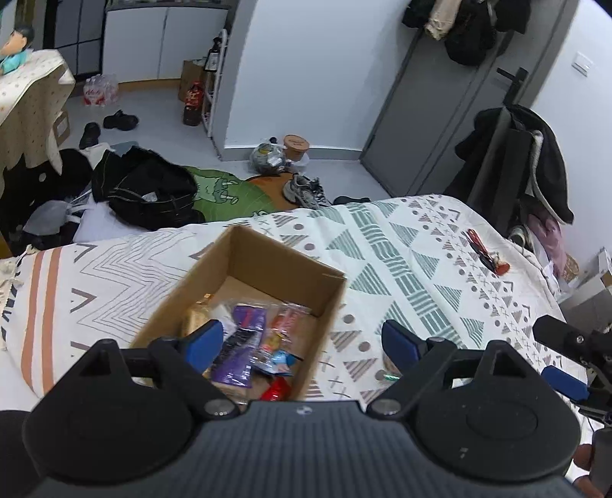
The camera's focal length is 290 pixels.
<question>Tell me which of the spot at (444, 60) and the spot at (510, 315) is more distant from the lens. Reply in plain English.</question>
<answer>The spot at (444, 60) lies farther out.</answer>
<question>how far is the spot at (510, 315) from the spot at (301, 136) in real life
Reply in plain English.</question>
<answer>Best guess: 1353 millimetres.</answer>
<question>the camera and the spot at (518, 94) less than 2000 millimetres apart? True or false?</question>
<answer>True.</answer>
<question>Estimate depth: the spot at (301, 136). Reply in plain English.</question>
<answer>Roughly 1494 millimetres.</answer>
